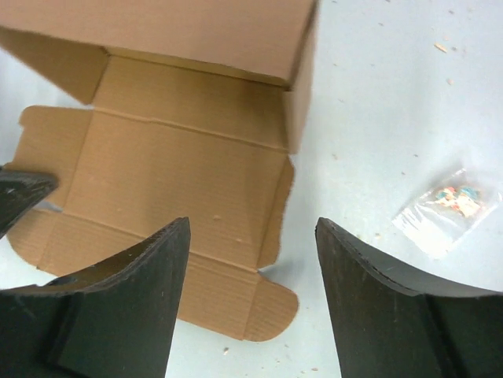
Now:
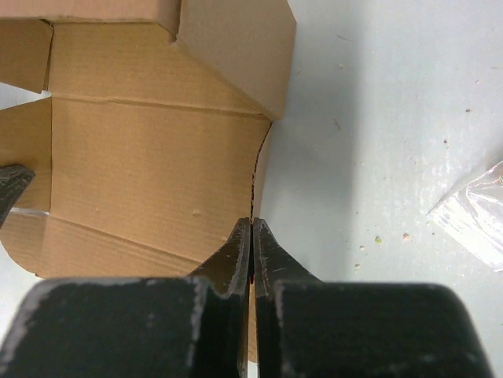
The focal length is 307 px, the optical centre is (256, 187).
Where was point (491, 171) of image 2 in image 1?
[430, 192]
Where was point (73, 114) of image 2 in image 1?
[115, 125]
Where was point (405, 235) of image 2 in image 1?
[376, 234]
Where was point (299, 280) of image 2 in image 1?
on the gripper
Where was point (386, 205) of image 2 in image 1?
[365, 212]
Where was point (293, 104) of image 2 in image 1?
[305, 139]
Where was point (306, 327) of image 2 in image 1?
on the gripper
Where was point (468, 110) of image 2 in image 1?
[416, 155]
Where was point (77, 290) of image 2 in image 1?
on the gripper
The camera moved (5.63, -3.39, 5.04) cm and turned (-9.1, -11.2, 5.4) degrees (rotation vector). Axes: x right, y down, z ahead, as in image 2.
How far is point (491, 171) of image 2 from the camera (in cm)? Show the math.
In image 1: (430, 192)
Lens distortion: small
Corrected for the turn = (430, 192) rotated by (9.1, 11.2, -5.4) degrees = (521, 117)
Shift in y = 117 - 171 = -54 px
Pixels from centre = 117 - 187 = -70 px
Depth = (focal length * move down - pixels from centre * move ahead) / shift = (307 * (-3.39) - (-70) * 5.04) / (-54) = (-1040.73 - (-352.8)) / (-54) = -687.93 / (-54) = 12.7 cm
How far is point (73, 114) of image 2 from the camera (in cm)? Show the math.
In image 1: (115, 125)
Lens distortion: small
Corrected for the turn = (115, 125) rotated by (9.1, 11.2, -5.4) degrees = (171, 89)
Shift in x = 171 - 73 = 98 px
Pixels from centre = 171 - 256 = -85 px
Depth = (focal length * move right - pixels from centre * move ahead) / shift = (307 * 5.63 - (-85) * 5.04) / 98 = (1728.41 - (-428.4)) / 98 = 2156.81 / 98 = 22.0 cm
